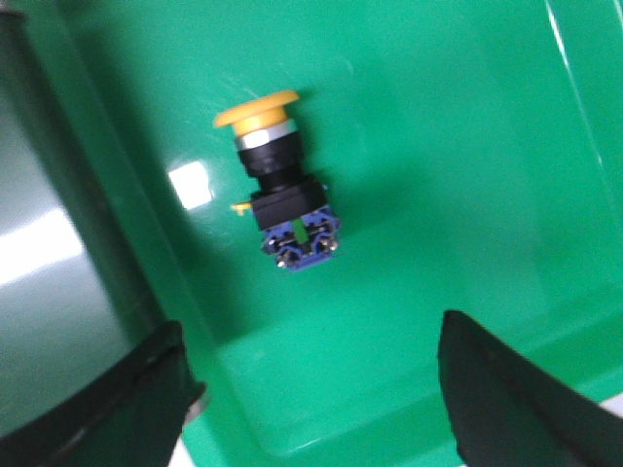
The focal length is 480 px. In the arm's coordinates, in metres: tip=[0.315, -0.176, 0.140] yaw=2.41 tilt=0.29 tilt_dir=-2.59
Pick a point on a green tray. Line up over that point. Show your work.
Green tray: pixel (459, 122)
Where the gripper would land: (299, 276)
Gap right in the picture ≈ 0.085 m
Gap up in the picture ≈ 0.071 m
Picture right, in the arm's axes = (cos(yaw), sin(yaw)) = (cos(2.41), sin(2.41)) = (-0.744, 0.668)
Picture up, in the arm's axes = (-sin(yaw), cos(yaw)) = (-0.668, -0.744)
Move = gap right * picture right + gap up * picture up = 0.085 * (-0.744, 0.668) + 0.071 * (-0.668, -0.744) = (-0.111, 0.004) m
Target = tip + move = (0.315, -0.176) + (-0.111, 0.004) = (0.204, -0.172) m
Length of the move = sqrt((-0.111)^2 + 0.004^2) = 0.111 m
Already lined up (within 0.02 m)? 0.111 >= 0.02, so no
